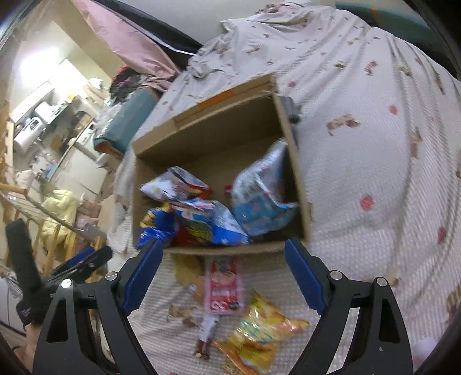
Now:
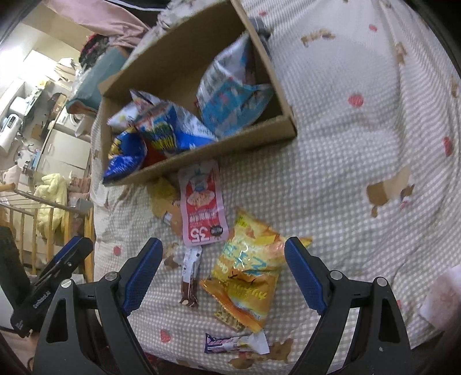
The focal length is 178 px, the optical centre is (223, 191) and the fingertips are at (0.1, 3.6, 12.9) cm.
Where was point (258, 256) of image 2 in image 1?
[267, 332]
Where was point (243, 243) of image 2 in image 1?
[257, 321]
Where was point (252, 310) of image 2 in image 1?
[256, 367]
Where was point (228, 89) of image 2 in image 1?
[263, 201]
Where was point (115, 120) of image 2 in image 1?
[148, 188]
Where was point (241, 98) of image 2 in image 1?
[273, 212]
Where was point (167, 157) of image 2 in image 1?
[199, 244]
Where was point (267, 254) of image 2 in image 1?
[274, 331]
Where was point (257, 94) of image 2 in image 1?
[287, 211]
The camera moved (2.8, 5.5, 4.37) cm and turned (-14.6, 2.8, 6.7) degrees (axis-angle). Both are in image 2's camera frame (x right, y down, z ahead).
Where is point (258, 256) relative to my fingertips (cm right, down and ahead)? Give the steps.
In image 1: (267, 332)
Lens distortion: too large to triangulate
Depth by eye ≈ 14.5 cm
Right of the camera ≈ 3.0 cm
Down from the camera ≈ 5.6 cm
From the fingertips = (right, down, depth) - fingertips = (3.0, 5.6, 14.5) - (0.1, 3.6, 12.9) = (2.9, 2.0, 1.6) cm
Would the fingertips close on that exact spot? no
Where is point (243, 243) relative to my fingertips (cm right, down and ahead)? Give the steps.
In image 1: (257, 321)
Lens distortion: too large to triangulate
Depth by eye ≈ 16.0 cm
Right of the camera ≈ 1.9 cm
Down from the camera ≈ 4.8 cm
From the fingertips = (right, down, depth) - fingertips = (1.9, 4.8, 16.0) - (0.1, 3.6, 12.9) = (1.8, 1.2, 3.1) cm
Would the fingertips close on that exact spot? no
